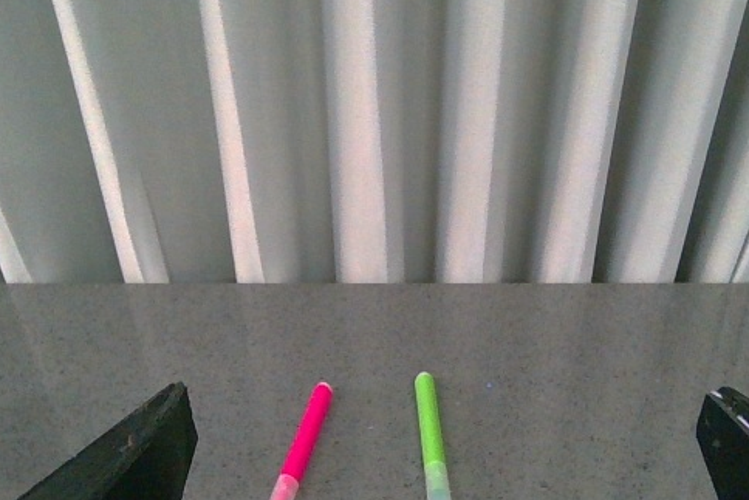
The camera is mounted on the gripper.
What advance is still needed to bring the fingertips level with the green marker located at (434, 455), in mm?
About 233 millimetres

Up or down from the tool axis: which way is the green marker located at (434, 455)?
Down

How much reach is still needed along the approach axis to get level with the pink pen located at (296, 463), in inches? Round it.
About 9 inches

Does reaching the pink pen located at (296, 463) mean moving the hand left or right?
Left

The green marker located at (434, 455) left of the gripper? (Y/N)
N

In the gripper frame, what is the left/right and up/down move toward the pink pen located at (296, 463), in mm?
70 millimetres left, then 263 millimetres down

